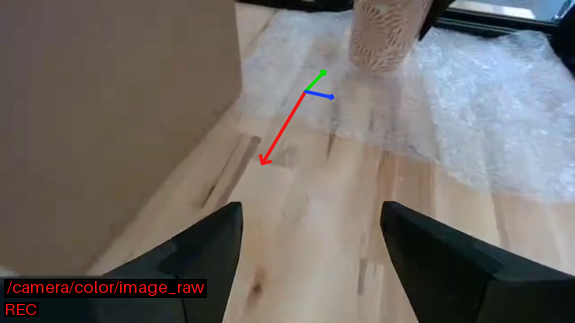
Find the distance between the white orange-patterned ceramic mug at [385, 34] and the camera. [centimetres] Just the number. 32.6
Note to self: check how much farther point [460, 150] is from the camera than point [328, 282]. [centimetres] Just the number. 9.0
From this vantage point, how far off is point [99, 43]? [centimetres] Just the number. 16.3
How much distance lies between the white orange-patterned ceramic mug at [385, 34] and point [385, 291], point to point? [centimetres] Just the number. 27.0
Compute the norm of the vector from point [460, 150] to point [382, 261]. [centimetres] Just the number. 15.9
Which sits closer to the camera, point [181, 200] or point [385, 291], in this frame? point [385, 291]
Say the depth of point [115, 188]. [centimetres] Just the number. 20.7
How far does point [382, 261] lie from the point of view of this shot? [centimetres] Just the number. 21.9
